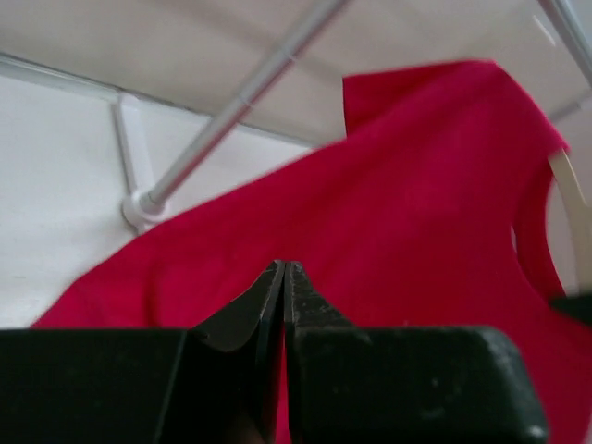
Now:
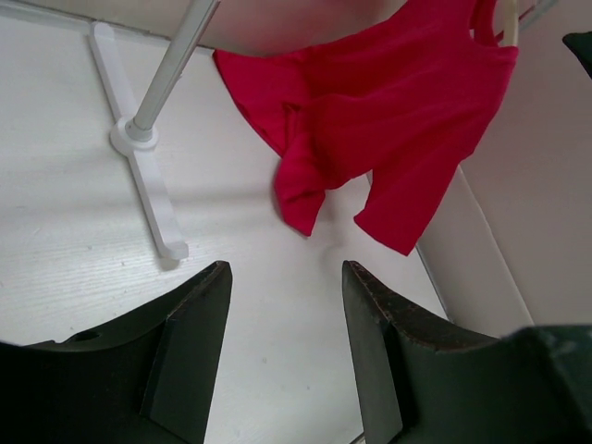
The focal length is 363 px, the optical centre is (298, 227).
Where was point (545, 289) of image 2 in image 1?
hidden
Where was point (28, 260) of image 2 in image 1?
hidden
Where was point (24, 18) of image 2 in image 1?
[57, 87]
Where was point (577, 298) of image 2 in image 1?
hidden
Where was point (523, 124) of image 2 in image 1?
hidden
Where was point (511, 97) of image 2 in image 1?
hidden
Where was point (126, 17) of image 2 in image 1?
[153, 89]
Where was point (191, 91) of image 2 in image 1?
[206, 162]
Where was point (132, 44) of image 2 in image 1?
[155, 114]
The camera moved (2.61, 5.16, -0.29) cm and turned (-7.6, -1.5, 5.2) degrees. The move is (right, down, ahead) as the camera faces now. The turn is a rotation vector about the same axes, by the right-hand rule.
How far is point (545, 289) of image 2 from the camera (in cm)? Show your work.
Same point in image 1: hidden, so can't triangulate
Estimated depth ≈ 70.1 cm
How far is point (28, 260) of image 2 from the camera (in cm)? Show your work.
Same point in image 1: hidden, so can't triangulate
Estimated depth ≈ 38.2 cm
